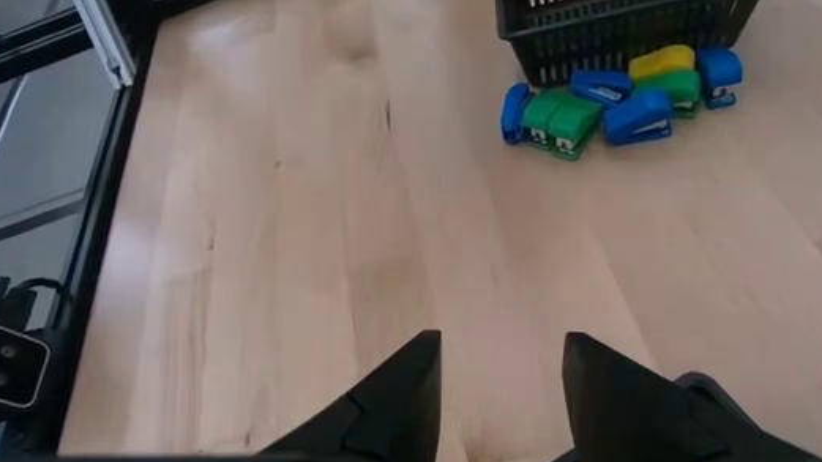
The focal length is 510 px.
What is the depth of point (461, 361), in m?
0.256
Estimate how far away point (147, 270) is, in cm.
35.0
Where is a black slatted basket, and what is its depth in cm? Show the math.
Position in the image: (573, 27)
Opposite edges: (500, 36), (737, 36)
Size in the image = 737 - 500 = 237 px
Physical size ≈ 14.2 cm
Distance from the camera = focal length * physical size / size in the image = 510 * 14.2 / 237 = 30.6 cm
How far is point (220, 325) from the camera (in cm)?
30.7
